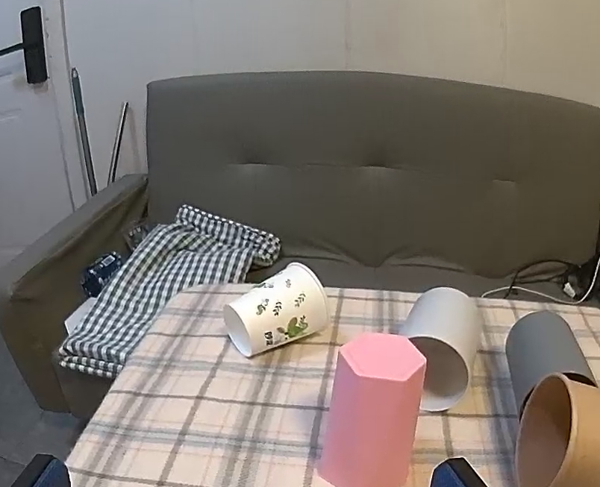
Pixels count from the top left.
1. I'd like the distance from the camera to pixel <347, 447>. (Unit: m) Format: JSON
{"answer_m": 0.258}
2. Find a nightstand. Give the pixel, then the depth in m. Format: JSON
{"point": null, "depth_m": null}
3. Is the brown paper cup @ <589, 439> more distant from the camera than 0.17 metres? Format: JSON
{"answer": true}
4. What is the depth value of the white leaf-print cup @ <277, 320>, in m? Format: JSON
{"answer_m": 0.395}
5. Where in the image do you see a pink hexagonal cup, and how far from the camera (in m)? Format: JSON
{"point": [371, 417], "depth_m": 0.246}
